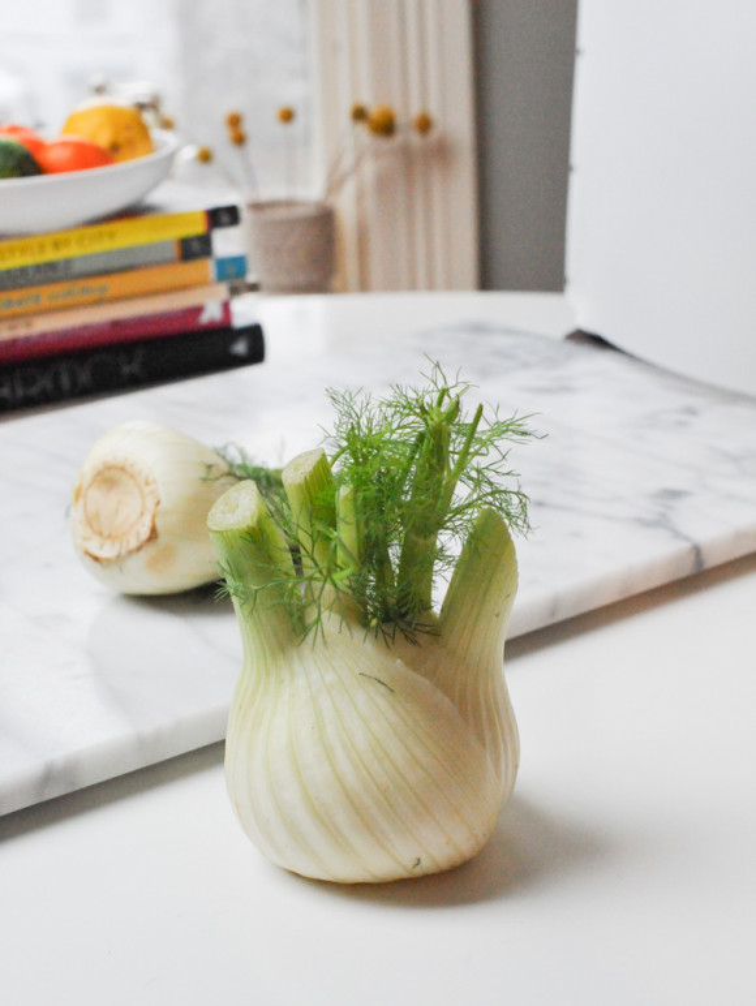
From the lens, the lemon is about 151.0 centimetres away.
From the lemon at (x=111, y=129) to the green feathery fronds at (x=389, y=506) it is 93.6 centimetres.
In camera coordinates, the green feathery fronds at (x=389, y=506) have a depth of 66.1 centimetres.
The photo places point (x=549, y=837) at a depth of 72.9 centimetres.
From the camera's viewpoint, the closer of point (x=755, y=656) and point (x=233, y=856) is point (x=233, y=856).
